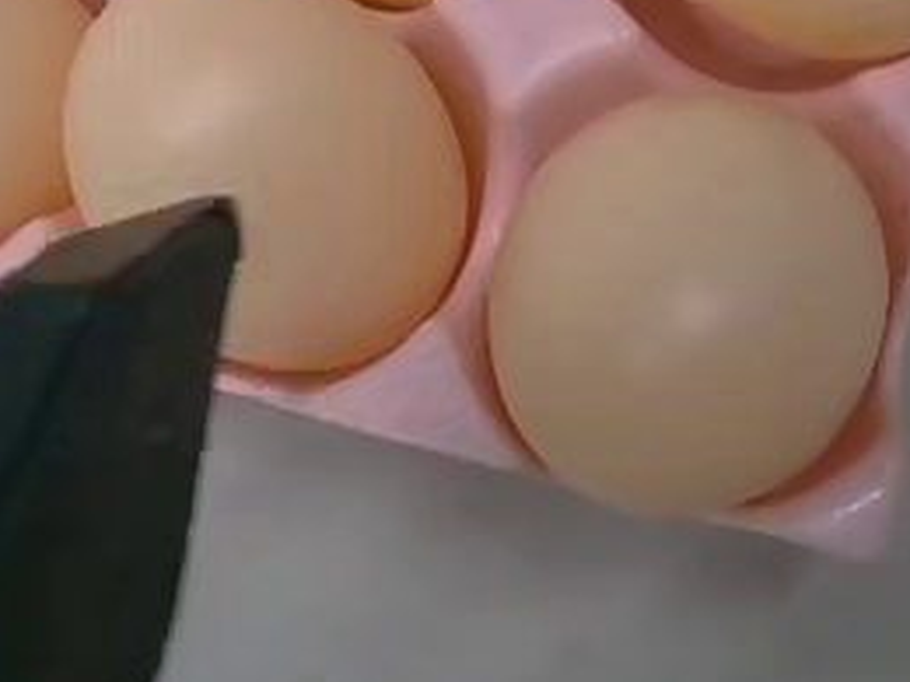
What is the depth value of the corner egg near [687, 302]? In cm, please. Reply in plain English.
The distance from the camera to the corner egg near [687, 302] is 11.4 cm.

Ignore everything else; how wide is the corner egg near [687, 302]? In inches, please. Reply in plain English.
A gripper closing on the corner egg near [687, 302] needs an opening of about 1.4 in.

